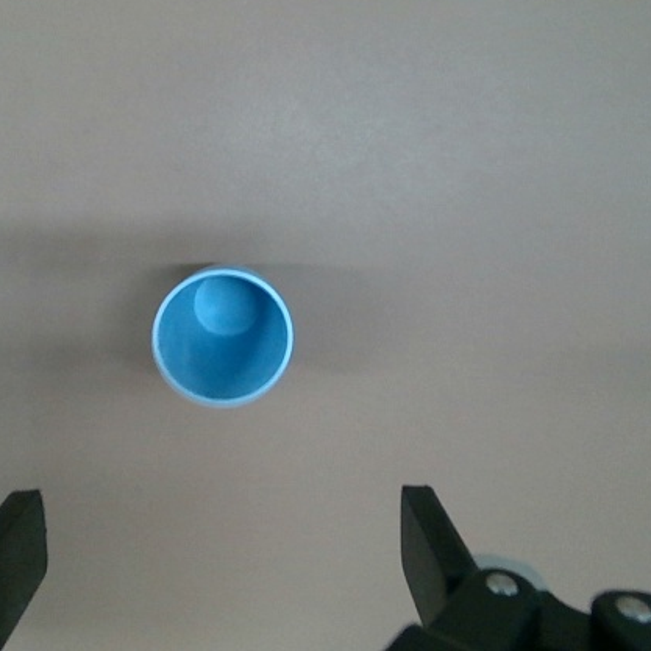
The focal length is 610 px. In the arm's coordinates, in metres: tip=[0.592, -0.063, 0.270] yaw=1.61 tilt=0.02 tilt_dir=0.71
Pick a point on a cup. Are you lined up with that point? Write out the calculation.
Cup: at (224, 341)
Spot straight below the gripper: (238, 314)
Offset right in the image ≈ -0.010 m
Offset up in the image ≈ -0.018 m
Image right, in the arm's axes = (cos(yaw), sin(yaw)) = (cos(1.61), sin(1.61)) = (-0.039, 0.999)
Image up, in the arm's axes = (-sin(yaw), cos(yaw)) = (-0.999, -0.039)
Move = offset right * image right + offset up * image up = -0.010 * (-0.039, 0.999) + (-0.018) * (-0.999, -0.039) = (0.018, -0.009) m
Target = tip + move = (0.592, -0.063) + (0.018, -0.009) = (0.610, -0.072) m
Distance to move = sqrt(0.018^2 + (-0.009)^2) = 0.02012 m
Lined up (within 0.02 m)? 0.02012 >= 0.02, so no
